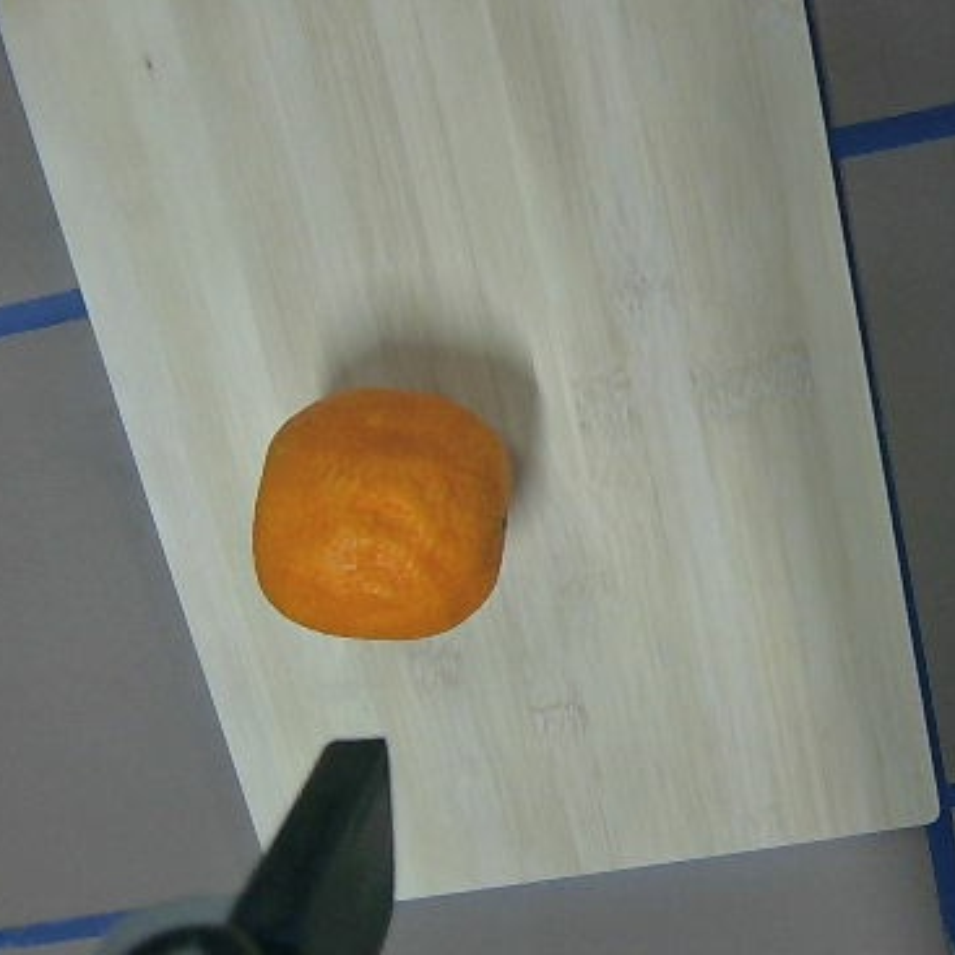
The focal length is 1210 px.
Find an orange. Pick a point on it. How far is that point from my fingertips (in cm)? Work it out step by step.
Where the fingertips would meet: at (748, 768), depth ≈ 16.0 cm
Orange: at (383, 485), depth ≈ 32.9 cm
Ahead = object depth − fingertip depth = 32.9 − 16.0 = 16.9 cm
Right of the fingertips ≈ -8.6 cm
Down from the fingertips ≈ -1.7 cm
Straight-line distance = √(ahead² + right² + down²) = √(16.9² + (-8.6)² + (-1.7)²) = 19.0 cm
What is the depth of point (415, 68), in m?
0.366
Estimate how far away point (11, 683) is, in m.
0.433
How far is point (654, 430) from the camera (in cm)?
39.3
